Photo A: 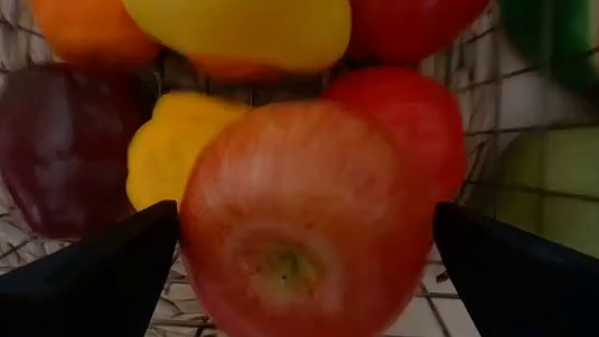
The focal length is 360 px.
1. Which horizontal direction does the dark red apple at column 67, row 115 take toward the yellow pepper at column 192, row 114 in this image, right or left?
right
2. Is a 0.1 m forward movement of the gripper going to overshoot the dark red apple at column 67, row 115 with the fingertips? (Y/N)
Y.
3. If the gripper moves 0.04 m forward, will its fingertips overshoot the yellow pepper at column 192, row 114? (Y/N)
N.
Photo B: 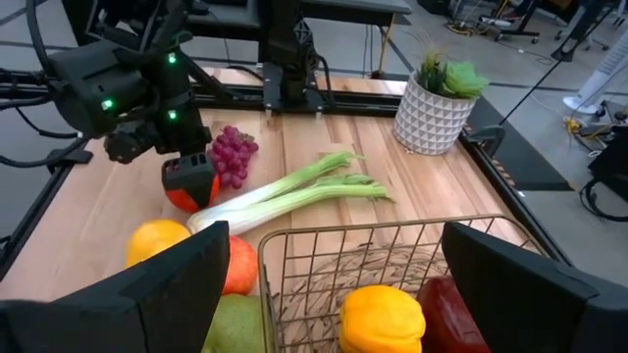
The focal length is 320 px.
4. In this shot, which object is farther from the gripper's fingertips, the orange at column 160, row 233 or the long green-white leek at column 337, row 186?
long green-white leek
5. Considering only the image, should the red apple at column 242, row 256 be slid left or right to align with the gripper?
right
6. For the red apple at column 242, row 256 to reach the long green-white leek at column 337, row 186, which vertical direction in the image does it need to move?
up
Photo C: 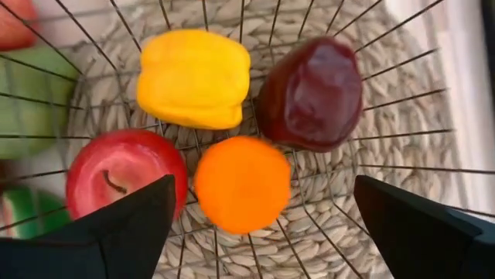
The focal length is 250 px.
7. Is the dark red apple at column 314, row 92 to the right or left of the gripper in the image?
right
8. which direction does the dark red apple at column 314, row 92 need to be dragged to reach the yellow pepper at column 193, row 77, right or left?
left
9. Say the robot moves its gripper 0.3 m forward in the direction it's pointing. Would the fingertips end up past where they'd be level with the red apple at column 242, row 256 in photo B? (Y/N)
Y.
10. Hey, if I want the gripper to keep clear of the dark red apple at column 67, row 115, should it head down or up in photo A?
down
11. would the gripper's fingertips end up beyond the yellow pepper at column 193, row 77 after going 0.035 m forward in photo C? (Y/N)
N.
